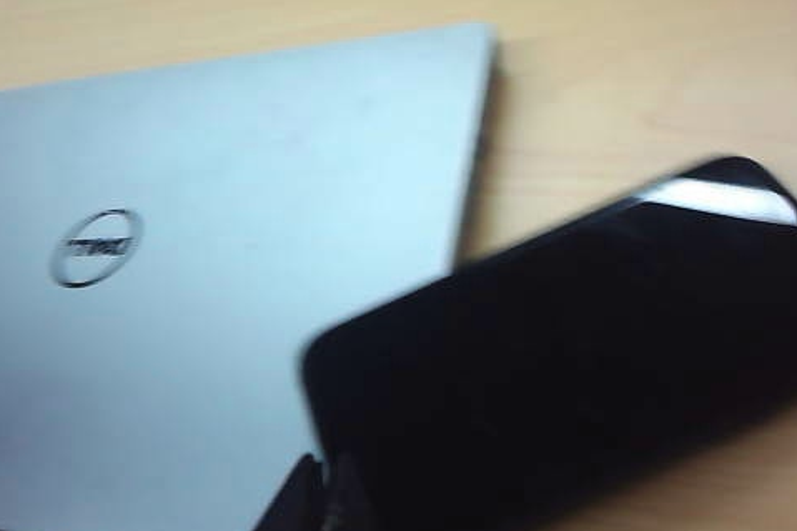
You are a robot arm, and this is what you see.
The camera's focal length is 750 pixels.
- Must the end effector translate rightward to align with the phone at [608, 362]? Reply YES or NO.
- YES.
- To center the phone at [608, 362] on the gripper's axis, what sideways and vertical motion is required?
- 6.6 cm right; 7.3 cm down.
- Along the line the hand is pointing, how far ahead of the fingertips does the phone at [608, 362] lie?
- 9.9 cm.
